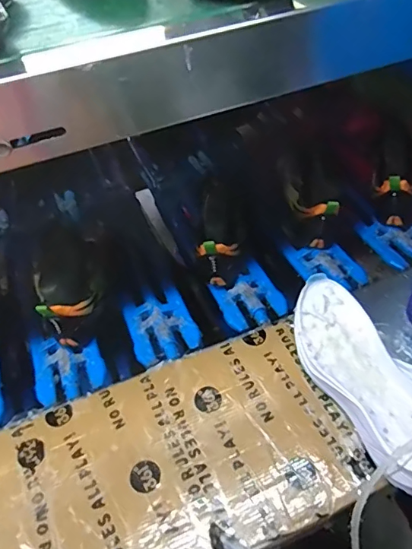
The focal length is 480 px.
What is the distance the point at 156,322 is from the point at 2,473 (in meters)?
0.28

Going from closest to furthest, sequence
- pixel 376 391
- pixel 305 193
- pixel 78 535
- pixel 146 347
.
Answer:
pixel 78 535 → pixel 376 391 → pixel 146 347 → pixel 305 193

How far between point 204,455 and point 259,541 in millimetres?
103

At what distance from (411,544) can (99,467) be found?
73.8 centimetres

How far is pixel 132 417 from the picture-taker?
595 millimetres

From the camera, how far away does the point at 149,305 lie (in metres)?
0.75

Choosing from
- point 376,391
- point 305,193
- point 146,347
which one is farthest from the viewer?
point 305,193

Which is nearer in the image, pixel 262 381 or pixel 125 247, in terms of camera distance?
pixel 262 381

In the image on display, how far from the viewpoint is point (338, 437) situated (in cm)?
55.7

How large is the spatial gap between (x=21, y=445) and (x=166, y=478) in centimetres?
18.0

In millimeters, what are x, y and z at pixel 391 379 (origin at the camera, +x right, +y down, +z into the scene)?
(222, 124, 578)

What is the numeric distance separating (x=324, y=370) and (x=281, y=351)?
0.07 m

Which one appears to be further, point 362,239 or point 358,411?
point 362,239

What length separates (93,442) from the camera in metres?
0.58

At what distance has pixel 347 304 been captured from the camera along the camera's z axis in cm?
64.6

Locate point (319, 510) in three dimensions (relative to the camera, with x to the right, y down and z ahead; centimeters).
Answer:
(11.8, 24.3, 51.0)

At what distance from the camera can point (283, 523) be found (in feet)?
1.66

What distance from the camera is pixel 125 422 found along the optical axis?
592 millimetres

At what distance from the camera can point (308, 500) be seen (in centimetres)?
51.7

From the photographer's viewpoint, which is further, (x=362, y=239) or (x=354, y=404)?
(x=362, y=239)

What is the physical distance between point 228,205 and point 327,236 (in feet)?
0.82

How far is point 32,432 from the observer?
0.59 m

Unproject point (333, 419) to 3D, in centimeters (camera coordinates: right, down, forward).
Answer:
(15.0, 16.9, 57.2)
